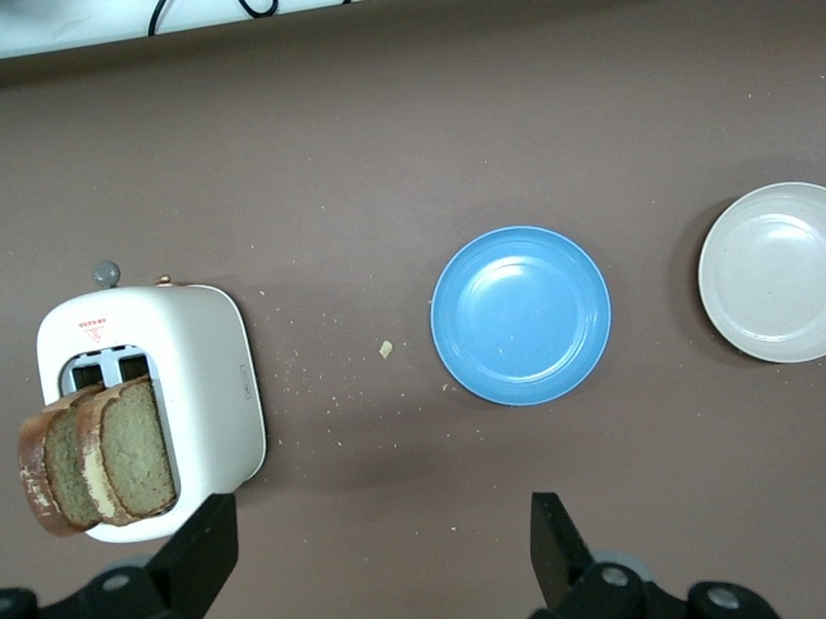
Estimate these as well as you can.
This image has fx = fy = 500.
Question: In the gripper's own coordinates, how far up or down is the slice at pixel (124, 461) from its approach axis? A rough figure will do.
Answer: down by 7 centimetres

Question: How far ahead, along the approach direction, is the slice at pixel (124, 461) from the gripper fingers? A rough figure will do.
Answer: 21 centimetres

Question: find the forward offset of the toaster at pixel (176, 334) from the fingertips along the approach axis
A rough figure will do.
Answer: 27 centimetres

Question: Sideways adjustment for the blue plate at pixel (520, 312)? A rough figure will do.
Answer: right by 13 centimetres

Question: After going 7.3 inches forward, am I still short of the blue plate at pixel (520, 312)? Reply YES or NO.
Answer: YES

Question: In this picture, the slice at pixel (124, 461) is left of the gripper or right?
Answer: left

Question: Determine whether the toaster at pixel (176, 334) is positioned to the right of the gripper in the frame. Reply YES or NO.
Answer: NO

